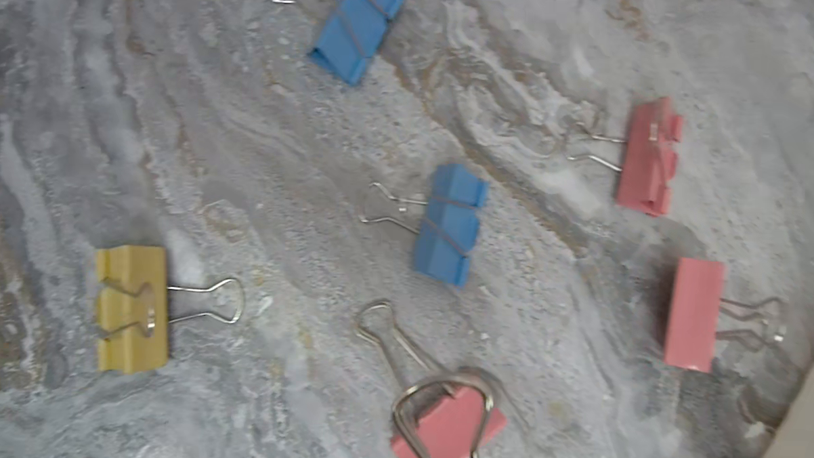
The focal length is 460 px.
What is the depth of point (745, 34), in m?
0.253
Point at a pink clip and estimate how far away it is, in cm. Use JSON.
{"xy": [447, 424], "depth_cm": 20.9}
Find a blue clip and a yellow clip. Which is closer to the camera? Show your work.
Blue clip: pixel (353, 32), depth ≈ 21.0 cm
Yellow clip: pixel (132, 266), depth ≈ 19.0 cm
Comparison: 19.0 < 21.0
Closer: yellow clip
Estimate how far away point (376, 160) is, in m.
0.224
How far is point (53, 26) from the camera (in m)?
0.208
